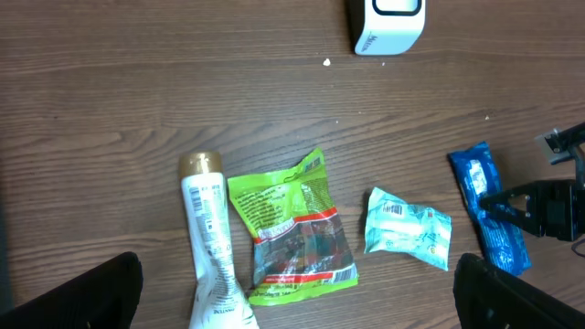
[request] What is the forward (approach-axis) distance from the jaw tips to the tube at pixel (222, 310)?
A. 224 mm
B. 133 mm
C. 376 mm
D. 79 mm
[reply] B
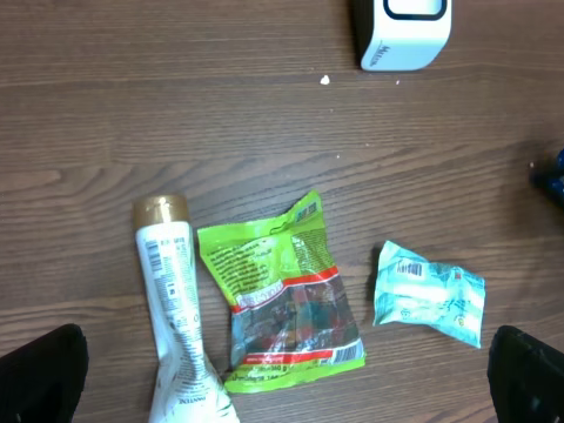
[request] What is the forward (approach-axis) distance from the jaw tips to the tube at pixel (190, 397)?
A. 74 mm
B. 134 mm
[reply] B
